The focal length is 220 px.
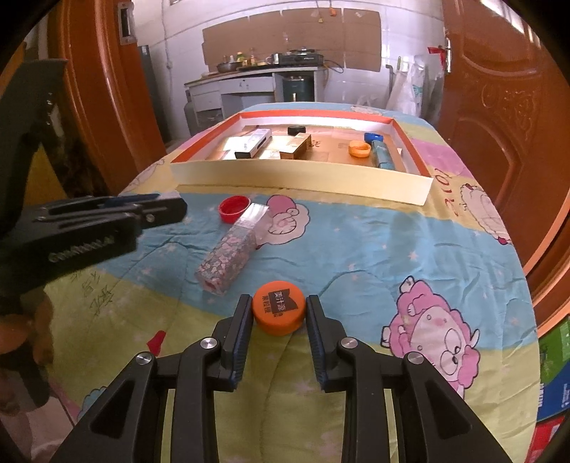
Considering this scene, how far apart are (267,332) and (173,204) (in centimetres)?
10.7

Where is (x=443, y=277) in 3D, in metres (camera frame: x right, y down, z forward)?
(0.122, 0.033, 0.134)

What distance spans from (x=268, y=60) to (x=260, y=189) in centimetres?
213.2

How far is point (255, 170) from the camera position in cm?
22.0

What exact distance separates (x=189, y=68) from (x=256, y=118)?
96.91 inches

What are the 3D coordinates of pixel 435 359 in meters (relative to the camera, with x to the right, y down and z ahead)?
(0.092, 0.076, 0.093)

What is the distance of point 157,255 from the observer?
17.4cm

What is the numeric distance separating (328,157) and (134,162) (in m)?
0.31

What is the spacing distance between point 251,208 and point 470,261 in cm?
19.8

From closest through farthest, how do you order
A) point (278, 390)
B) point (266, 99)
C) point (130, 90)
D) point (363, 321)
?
point (278, 390), point (363, 321), point (130, 90), point (266, 99)

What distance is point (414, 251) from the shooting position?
153mm

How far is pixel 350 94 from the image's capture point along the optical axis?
1674mm

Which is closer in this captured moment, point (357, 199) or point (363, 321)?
point (363, 321)

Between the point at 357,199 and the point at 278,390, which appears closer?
the point at 278,390

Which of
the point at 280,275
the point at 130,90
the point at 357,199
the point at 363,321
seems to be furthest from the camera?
the point at 130,90

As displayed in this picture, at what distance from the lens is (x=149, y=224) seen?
0.398ft

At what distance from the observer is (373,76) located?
1510 millimetres

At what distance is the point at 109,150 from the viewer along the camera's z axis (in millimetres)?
246

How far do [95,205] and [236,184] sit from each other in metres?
0.15

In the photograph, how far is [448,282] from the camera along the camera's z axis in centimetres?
12.9

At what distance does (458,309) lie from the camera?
11.3 cm

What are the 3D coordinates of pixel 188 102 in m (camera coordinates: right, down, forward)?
(-1.015, -1.395, 1.895)
